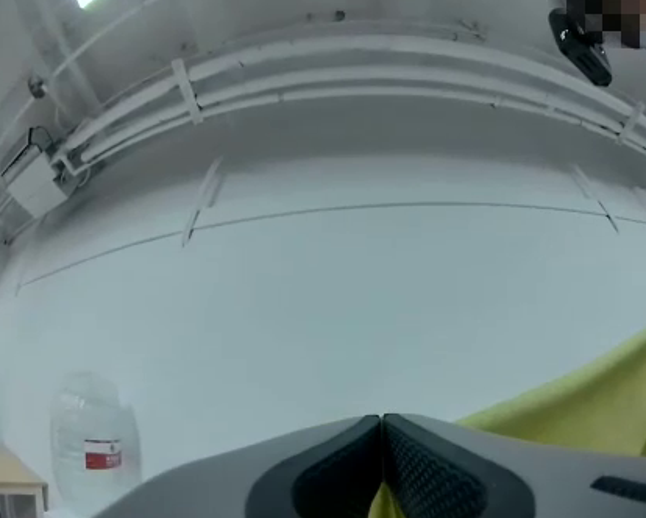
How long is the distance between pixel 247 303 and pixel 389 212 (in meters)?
0.706

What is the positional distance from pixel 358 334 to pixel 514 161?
150.6 centimetres

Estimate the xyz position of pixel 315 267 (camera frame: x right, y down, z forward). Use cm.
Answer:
(-2.8, 3.2, 92.3)

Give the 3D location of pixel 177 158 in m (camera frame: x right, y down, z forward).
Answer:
(-1.180, -0.828, 1.803)

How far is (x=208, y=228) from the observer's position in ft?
3.903

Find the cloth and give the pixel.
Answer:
(621, 400)

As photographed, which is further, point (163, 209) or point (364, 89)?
point (163, 209)

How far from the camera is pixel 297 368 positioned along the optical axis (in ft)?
2.310

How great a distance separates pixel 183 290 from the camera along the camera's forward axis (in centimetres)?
98.8

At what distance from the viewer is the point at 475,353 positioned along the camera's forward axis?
609 millimetres

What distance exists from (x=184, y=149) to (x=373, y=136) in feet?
5.011

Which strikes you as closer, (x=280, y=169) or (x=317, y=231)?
(x=317, y=231)

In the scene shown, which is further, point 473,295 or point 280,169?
point 280,169

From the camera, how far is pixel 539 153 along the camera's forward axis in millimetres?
1260

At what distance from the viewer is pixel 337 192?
46.01 inches

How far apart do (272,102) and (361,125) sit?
2.129 feet

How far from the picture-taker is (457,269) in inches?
31.70

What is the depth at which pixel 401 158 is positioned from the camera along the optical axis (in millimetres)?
1289
